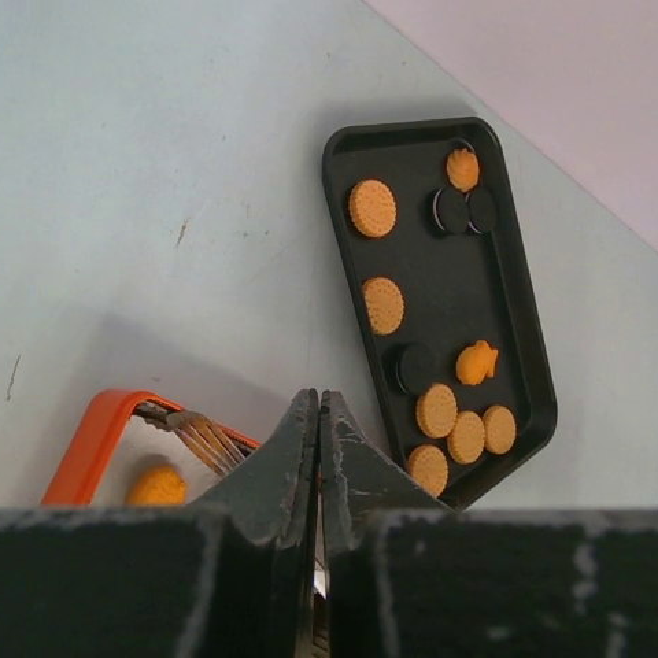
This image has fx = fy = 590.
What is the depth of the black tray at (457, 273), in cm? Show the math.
Physical size ≈ 34.3 cm
Edge pixels: (402, 124), (489, 488)
Size in the image = √((489 − 402)² + (488 − 124)²) = 374 px
Distance from the camera = focal length × physical size ÷ size in the image = 590 × 34.3 ÷ 374 = 54.1 cm
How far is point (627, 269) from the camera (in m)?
0.800
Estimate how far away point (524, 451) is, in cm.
59.8
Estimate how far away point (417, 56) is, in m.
0.555
